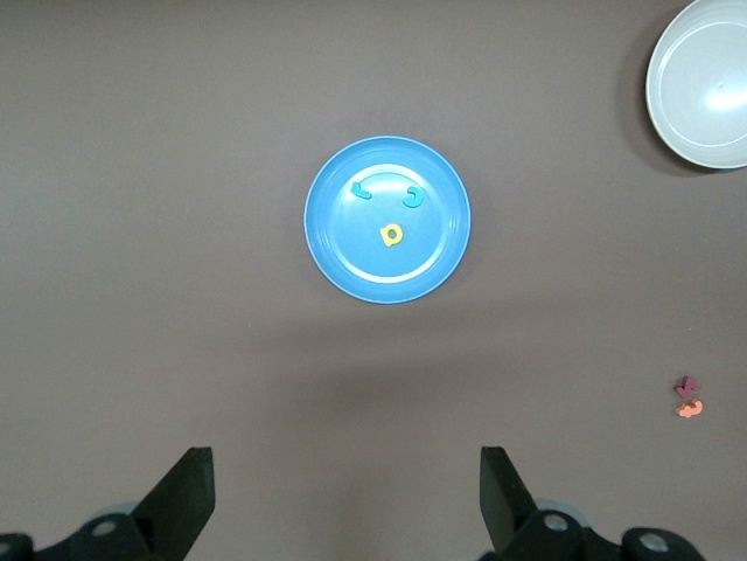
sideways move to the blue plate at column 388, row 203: Right by 2 cm.
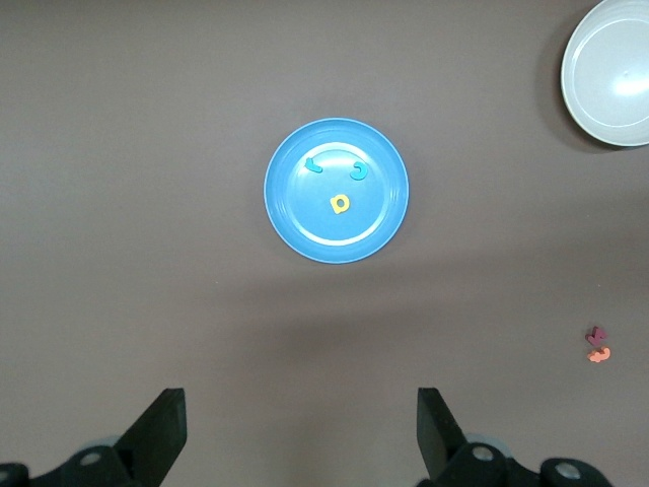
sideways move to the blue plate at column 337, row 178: Right by 2 cm.
